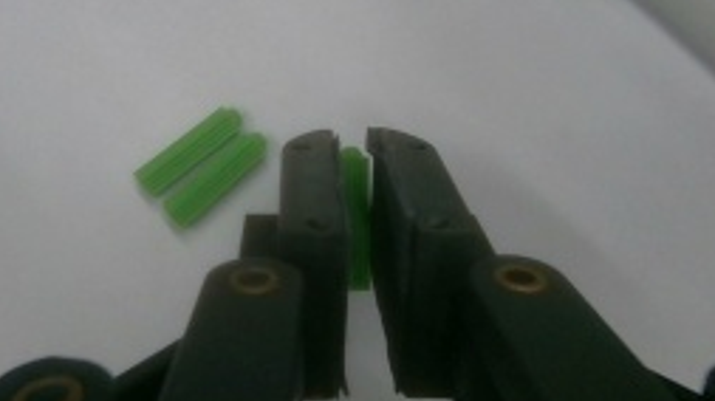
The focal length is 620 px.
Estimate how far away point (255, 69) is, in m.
0.14
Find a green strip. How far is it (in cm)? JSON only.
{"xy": [210, 134], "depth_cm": 13.2}
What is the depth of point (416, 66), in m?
0.14
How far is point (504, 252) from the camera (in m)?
0.12
